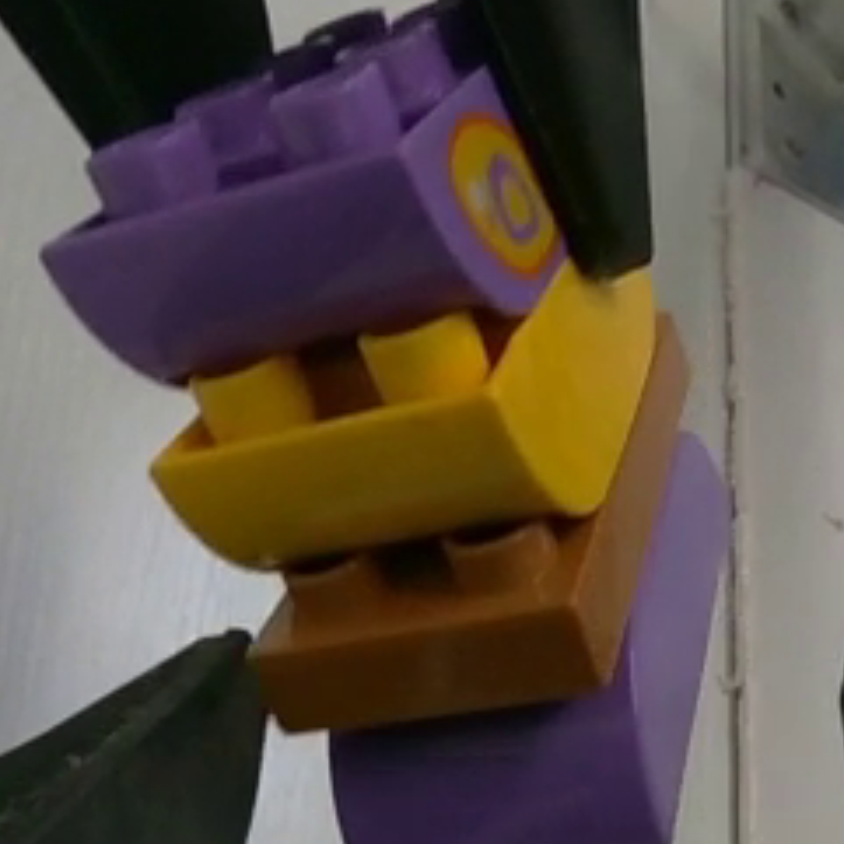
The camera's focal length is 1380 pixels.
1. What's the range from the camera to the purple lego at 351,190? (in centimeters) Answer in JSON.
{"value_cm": 9.9}
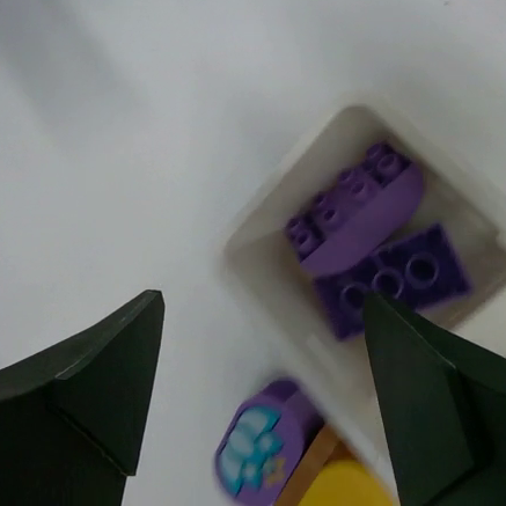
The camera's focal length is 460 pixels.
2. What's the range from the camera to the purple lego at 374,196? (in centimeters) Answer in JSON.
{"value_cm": 18.6}
